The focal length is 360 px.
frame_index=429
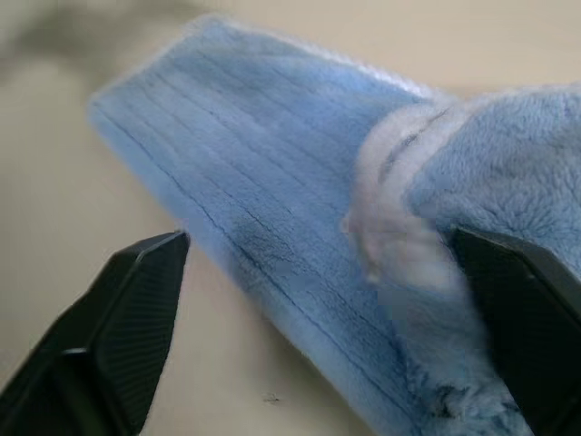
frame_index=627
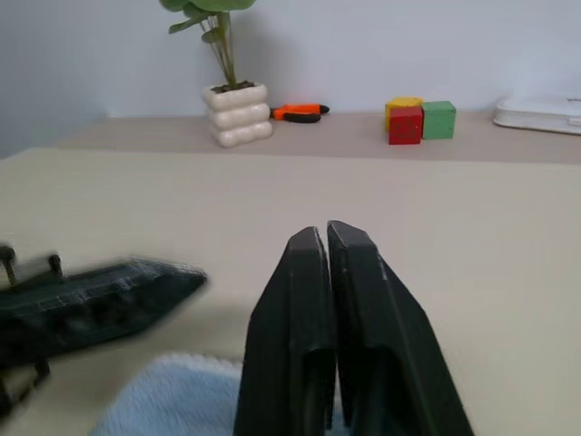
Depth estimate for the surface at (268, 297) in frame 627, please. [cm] From the lens, the surface at (268, 297) in frame 627 is about 7.3 cm away.
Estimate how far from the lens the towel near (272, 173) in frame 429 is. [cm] Relative to the camera, the towel near (272, 173) in frame 429 sits at a depth of 14.4 cm.
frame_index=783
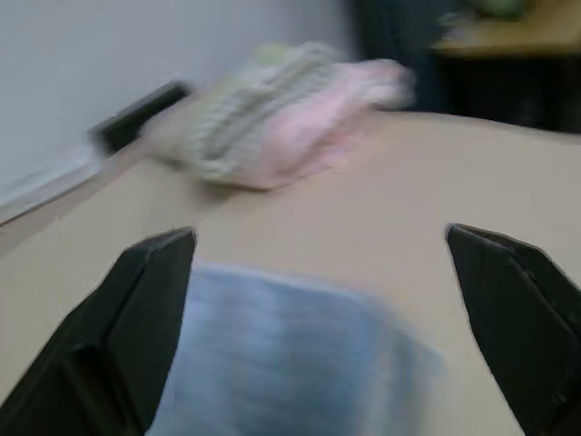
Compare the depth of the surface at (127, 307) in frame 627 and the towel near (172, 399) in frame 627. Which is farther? Of the two, the surface at (127, 307) in frame 627 and the towel near (172, 399) in frame 627, the farther is the towel near (172, 399) in frame 627.
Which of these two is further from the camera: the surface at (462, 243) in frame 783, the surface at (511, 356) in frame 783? Of the surface at (462, 243) in frame 783 and the surface at (511, 356) in frame 783, the camera is farther from the surface at (462, 243) in frame 783.
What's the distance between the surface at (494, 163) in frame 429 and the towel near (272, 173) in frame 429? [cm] The direct distance between the surface at (494, 163) in frame 429 and the towel near (272, 173) in frame 429 works out to 7.8 cm.
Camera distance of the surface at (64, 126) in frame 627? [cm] Along the camera's viewing axis, the surface at (64, 126) in frame 627 is 85.2 cm out.
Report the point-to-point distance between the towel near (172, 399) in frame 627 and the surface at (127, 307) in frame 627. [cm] The straight-line distance between the towel near (172, 399) in frame 627 and the surface at (127, 307) in frame 627 is 8.5 cm.
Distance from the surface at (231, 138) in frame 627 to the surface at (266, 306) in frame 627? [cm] The vector from the surface at (266, 306) in frame 627 to the surface at (231, 138) in frame 627 has a length of 49.3 cm.
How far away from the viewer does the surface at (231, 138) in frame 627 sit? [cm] The camera is separated from the surface at (231, 138) in frame 627 by 53.7 cm.
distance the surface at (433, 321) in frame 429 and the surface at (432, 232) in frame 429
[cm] In the real scene, the surface at (433, 321) in frame 429 and the surface at (432, 232) in frame 429 are separated by 2.3 cm, point to point.
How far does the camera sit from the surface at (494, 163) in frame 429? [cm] Measured from the camera, the surface at (494, 163) in frame 429 is 9.7 cm away.
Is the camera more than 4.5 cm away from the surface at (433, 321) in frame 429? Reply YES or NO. YES
